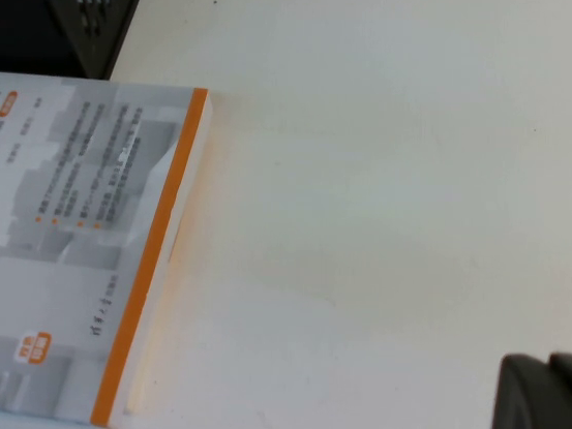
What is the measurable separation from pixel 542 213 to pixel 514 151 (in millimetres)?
43

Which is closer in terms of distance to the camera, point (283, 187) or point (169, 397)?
point (169, 397)

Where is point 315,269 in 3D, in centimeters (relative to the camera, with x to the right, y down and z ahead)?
(1.6, 2.9, 32.7)

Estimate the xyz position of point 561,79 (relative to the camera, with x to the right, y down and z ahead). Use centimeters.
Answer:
(16.7, -8.2, 38.6)

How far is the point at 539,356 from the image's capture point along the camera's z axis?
0.294 meters

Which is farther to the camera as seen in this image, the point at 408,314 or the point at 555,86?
the point at 555,86

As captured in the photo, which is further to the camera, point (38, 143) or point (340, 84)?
point (340, 84)

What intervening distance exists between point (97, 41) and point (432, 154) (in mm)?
218

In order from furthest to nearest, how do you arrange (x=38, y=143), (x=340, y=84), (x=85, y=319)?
(x=340, y=84) > (x=38, y=143) > (x=85, y=319)

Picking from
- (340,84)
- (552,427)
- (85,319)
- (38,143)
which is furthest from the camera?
(340,84)

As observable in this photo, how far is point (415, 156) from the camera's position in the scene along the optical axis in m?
0.363

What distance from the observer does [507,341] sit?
29.9 centimetres

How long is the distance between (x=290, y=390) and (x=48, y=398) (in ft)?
0.351

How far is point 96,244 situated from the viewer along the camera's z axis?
31.1cm

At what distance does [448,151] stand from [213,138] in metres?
0.139

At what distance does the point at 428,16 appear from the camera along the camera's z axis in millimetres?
426

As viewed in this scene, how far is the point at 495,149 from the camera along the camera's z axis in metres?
0.361

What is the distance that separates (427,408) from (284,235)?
0.116m

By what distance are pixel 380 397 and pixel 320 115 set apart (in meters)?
0.177

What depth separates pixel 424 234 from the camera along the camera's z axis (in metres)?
0.334

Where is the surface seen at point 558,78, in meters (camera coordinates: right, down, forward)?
(0.166, -0.083, 0.387)

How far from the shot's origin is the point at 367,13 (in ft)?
1.416

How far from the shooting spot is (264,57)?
0.417m
